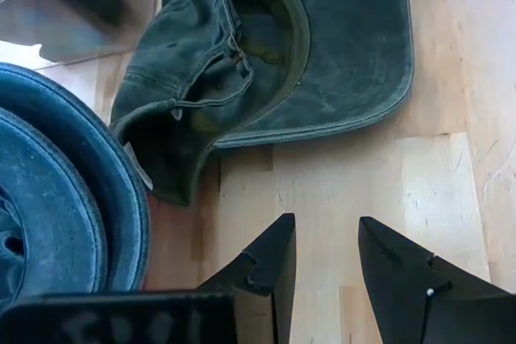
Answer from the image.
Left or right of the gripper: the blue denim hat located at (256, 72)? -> left
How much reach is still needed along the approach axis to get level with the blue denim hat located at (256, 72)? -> roughly 0.149 m
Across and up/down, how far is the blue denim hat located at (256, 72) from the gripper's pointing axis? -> left: 0.046 m, up: 0.049 m
